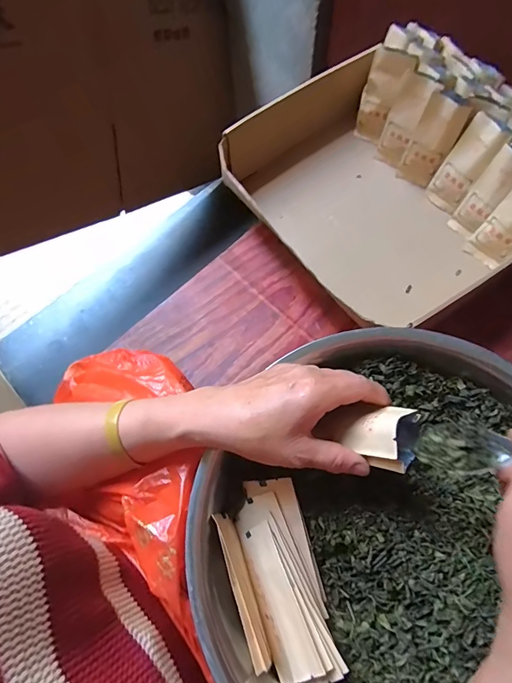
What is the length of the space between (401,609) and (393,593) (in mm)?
12

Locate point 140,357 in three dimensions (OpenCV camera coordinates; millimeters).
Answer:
(-125, 18, 438)

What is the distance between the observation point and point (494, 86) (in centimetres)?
48.2

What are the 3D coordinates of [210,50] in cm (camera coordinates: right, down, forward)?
(-9.6, -61.4, 87.1)

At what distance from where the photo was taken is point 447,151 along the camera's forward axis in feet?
1.65

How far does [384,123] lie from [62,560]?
604 millimetres

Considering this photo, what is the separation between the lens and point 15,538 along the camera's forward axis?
231mm

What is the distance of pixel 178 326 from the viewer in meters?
0.49

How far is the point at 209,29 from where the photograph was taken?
33.16 inches

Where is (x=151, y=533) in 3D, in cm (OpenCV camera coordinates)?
(-8.0, 14.8, 30.7)

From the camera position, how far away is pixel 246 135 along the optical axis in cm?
51.1

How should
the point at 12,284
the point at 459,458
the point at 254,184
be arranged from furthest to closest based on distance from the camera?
the point at 12,284 → the point at 254,184 → the point at 459,458

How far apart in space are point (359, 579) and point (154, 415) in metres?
0.22

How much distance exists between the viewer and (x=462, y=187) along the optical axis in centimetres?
50.0

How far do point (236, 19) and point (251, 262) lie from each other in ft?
2.06

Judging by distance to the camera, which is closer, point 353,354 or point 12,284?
point 353,354

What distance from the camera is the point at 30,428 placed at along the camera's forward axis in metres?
0.34

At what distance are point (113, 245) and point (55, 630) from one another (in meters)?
1.18

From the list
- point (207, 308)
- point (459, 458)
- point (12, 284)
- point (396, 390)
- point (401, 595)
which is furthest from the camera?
point (12, 284)

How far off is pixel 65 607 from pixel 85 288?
0.94 metres

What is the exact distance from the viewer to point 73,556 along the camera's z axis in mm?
260

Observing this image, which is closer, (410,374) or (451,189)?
(410,374)

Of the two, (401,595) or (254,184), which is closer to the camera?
(401,595)
